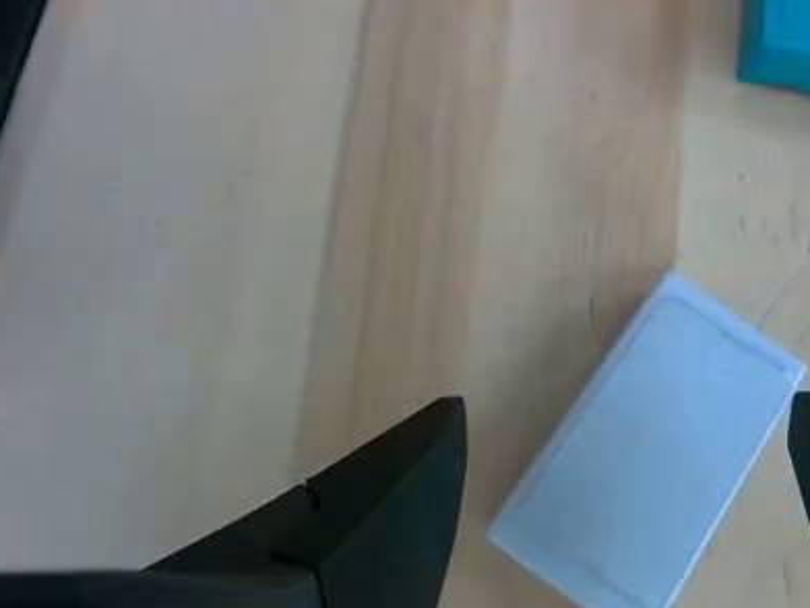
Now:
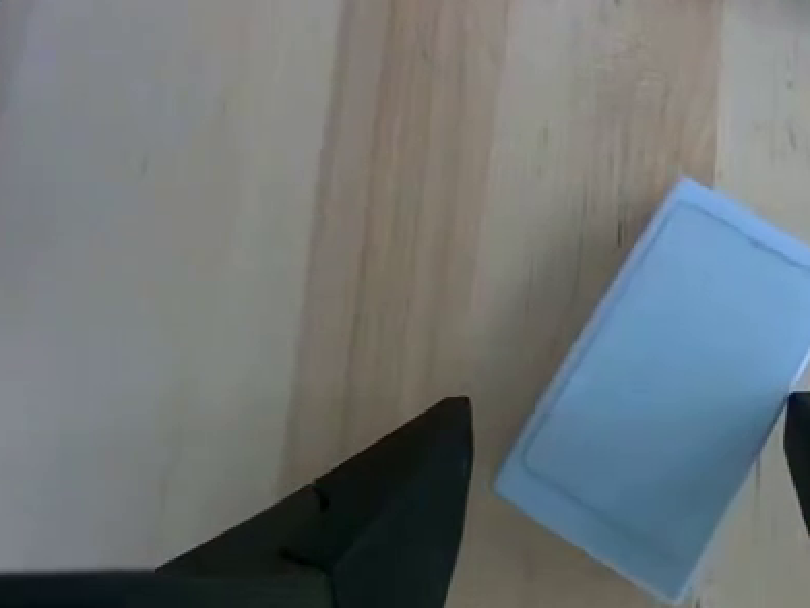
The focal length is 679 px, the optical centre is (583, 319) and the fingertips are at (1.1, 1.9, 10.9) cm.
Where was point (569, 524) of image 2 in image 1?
[551, 569]
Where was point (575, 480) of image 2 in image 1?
[561, 532]
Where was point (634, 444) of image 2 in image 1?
[614, 501]
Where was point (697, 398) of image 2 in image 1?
[671, 462]
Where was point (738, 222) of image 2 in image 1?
[711, 313]
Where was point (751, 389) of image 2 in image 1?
[717, 456]
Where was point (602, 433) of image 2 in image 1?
[586, 491]
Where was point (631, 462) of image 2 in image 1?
[610, 516]
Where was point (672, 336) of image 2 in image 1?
[648, 407]
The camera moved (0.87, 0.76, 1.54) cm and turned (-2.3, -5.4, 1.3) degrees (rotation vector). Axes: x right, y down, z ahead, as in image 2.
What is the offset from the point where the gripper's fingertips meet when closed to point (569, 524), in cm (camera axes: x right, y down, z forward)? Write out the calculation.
Match in image 1: (551, 569)
Lens distortion: small
Without the rotation = (551, 569) rotated by (2.3, 5.4, -1.3) degrees = (620, 538)
Shift in x = 620 - 569 = 51 px
Pixels from centre = 620 - 583 = 37 px
Depth = (focal length * move right - pixels from centre * move ahead) / shift = (679 * 0.87 - 37 * 1.54) / 51 = (590.73 - 56.98) / 51 = 533.75 / 51 = 10.5 cm
Right of the camera = (x - centre x) * depth / focal length = (569 - 583) * 10.5 / 679 = -0.2 cm
Down from the camera = (y - centre y) * depth / focal length = (524 - 319) * 10.5 / 679 = 3.2 cm
From the fingertips = (right, down, depth) - fingertips = (-0.2, 3.2, 10.5) - (1.1, 1.9, 10.9) = (-1.3, 1.3, -0.4) cm
Between the fingers? maybe
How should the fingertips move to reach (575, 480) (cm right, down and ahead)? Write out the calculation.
Match in image 1: (561, 532)
Lens distortion: small
Without the rotation = (561, 532) rotated by (2.3, 5.4, -1.3) degrees = (629, 502)
Shift in x = 629 - 575 = 54 px
Pixels from centre = 629 - 583 = 46 px
Depth = (focal length * move right - pixels from centre * move ahead) / shift = (679 * 0.87 - 46 * 1.54) / 54 = (590.73 - 70.84) / 54 = 519.89 / 54 = 9.6 cm
Right of the camera = (x - centre x) * depth / focal length = (575 - 583) * 9.6 / 679 = -0.1 cm
Down from the camera = (y - centre y) * depth / focal length = (480 - 319) * 9.6 / 679 = 2.3 cm
From the fingertips = (right, down, depth) - fingertips = (-0.1, 2.3, 9.6) - (1.1, 1.9, 10.9) = (-1.2, 0.4, -1.3) cm
Between the fingers? yes
